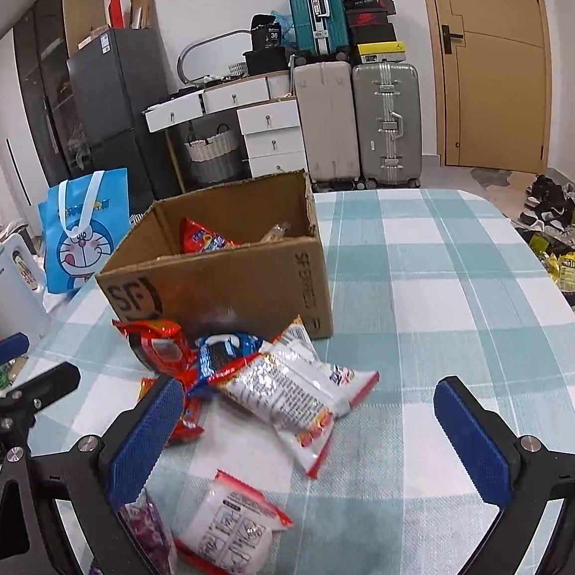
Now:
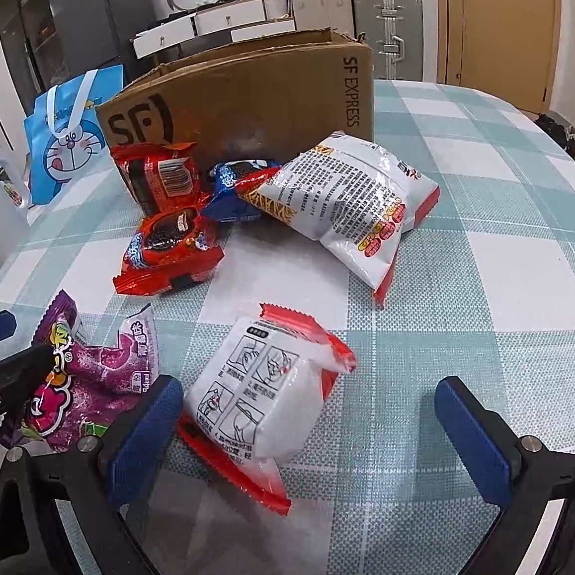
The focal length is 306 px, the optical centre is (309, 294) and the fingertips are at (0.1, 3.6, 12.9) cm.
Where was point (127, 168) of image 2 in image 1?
[127, 337]
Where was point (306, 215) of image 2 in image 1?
[260, 412]
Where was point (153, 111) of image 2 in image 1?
[143, 289]
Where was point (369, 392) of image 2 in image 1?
[297, 539]
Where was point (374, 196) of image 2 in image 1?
[307, 407]
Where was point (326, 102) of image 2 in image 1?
[284, 291]
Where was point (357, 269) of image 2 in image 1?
[296, 455]
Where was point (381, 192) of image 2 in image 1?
[313, 403]
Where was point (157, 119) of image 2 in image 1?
[147, 295]
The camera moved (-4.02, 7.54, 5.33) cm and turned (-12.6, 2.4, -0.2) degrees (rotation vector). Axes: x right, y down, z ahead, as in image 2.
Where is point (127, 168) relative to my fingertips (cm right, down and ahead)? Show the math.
Match in image 1: (127, 337)
Lens distortion: too large to triangulate
Depth ~ 17.3 cm
Right of the camera ~ -12.7 cm
Down from the camera ~ -8.8 cm
From the fingertips = (right, down, depth) - fingertips = (-12.7, -8.8, 17.3) - (0.1, 3.6, 12.9) = (-12.8, -12.4, 4.4) cm
Would closing now pinch that exact spot? no
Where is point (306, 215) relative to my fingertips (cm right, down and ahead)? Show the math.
Match in image 1: (260, 412)
Lens distortion: too large to triangulate
Depth ~ 15.1 cm
Right of the camera = (x - centre x) * depth / focal length = (306 - 309) * 15.1 / 306 = -0.1 cm
Down from the camera = (y - centre y) * depth / focal length = (215 - 294) * 15.1 / 306 = -3.9 cm
From the fingertips = (right, down, depth) - fingertips = (-0.1, -3.9, 15.1) - (0.1, 3.6, 12.9) = (-0.2, -7.5, 2.2) cm
Would closing now pinch that exact spot? no
